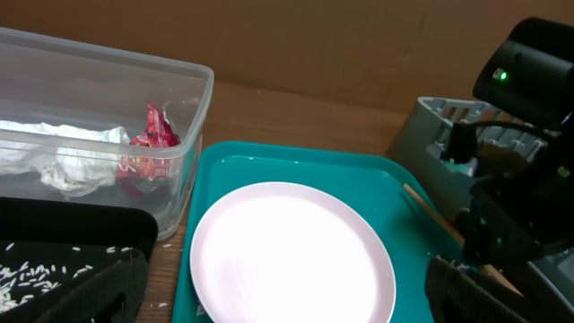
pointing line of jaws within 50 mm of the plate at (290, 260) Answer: No.
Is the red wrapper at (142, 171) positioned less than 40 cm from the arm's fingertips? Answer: Yes.
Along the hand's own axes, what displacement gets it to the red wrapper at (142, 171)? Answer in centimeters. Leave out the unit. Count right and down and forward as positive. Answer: -11, 3, 13
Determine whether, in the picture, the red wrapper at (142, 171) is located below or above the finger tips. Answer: Above.
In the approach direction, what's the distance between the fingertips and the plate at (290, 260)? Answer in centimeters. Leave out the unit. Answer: 14
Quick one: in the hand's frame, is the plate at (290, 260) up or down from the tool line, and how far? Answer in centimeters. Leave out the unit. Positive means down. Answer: 13
